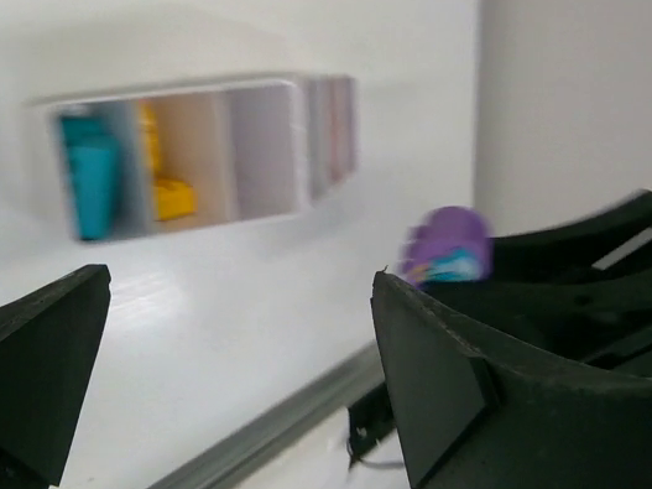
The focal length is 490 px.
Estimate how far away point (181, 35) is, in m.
0.416
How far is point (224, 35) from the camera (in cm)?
44.4
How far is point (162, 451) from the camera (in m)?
0.479
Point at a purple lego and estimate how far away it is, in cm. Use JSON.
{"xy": [448, 250], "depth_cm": 28.1}
